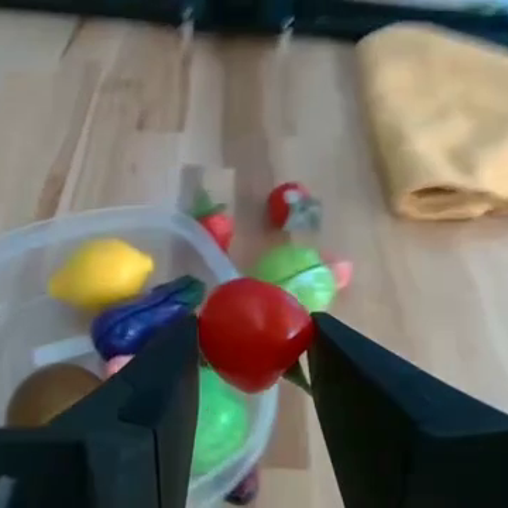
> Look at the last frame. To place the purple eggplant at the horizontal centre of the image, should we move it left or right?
right
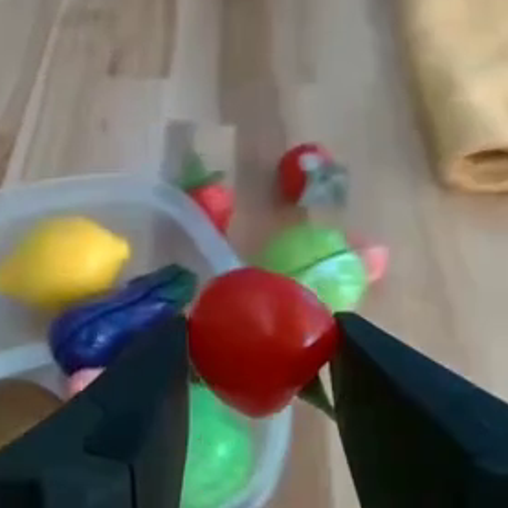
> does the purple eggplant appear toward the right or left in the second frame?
left
